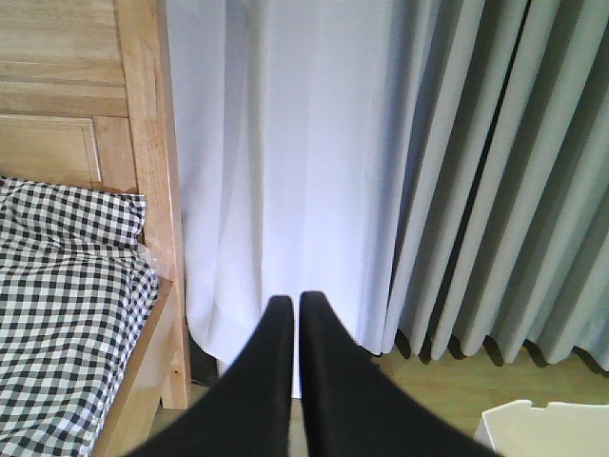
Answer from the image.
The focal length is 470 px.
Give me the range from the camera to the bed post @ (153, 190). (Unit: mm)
883 millimetres.
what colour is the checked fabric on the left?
it's black and white.
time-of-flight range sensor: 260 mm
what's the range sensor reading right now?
it's reading 260 mm.
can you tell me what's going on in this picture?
it's a view past a dark gripper of a wooden bed with checked bedding on the left, long pale curtains behind, and part of a cream object in the bottom right corner.
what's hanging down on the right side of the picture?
it's a long curtain.
